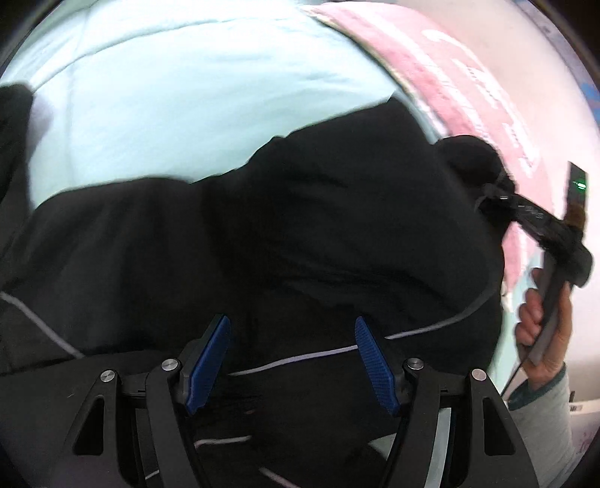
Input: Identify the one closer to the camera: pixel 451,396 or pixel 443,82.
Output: pixel 451,396
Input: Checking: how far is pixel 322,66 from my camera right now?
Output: 283 mm
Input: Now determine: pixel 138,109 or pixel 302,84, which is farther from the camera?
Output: pixel 302,84
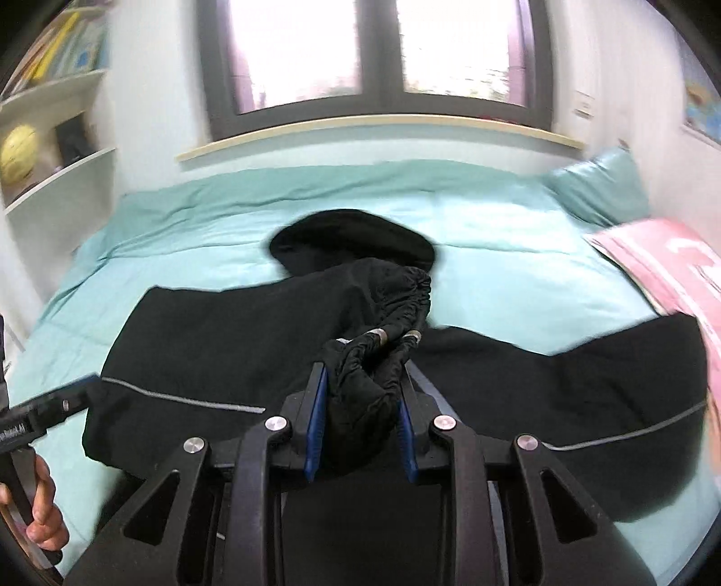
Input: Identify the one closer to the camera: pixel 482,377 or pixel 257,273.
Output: pixel 482,377
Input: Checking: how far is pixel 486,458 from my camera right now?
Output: 64 mm
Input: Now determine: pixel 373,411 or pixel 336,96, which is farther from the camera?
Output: pixel 336,96
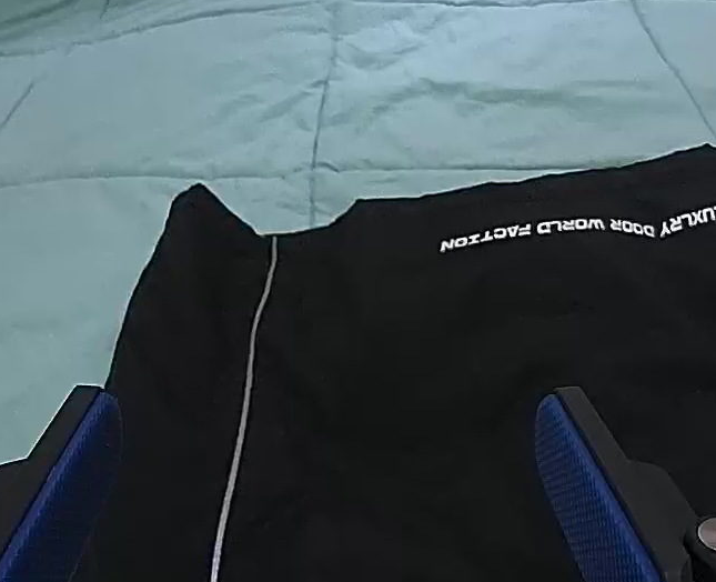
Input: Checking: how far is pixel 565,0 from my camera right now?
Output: 726 mm
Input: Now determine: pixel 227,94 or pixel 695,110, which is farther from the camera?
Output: pixel 227,94
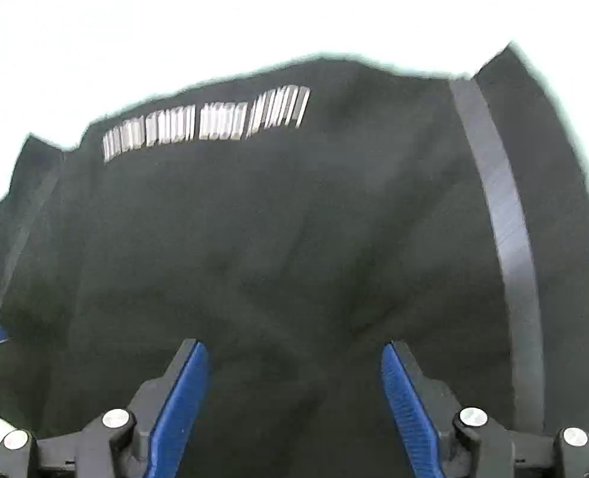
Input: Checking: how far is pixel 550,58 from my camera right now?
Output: 245 mm
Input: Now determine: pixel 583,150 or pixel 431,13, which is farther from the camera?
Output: pixel 431,13
